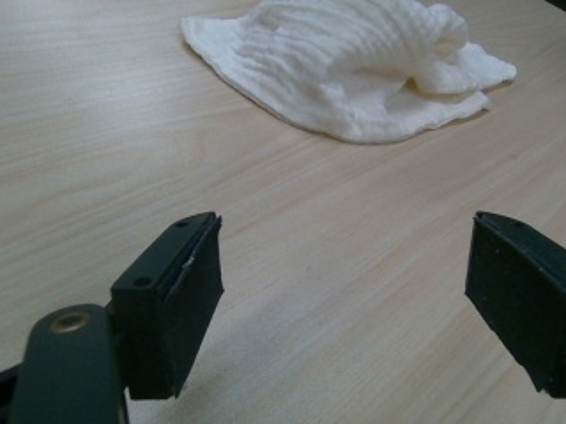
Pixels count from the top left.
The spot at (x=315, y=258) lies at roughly 16.7 cm from the camera.
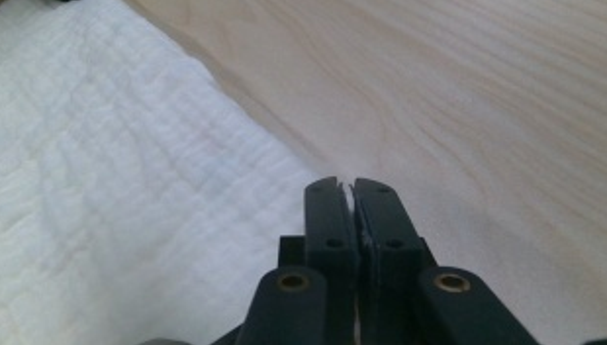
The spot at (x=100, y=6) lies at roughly 23.2 cm from the camera.
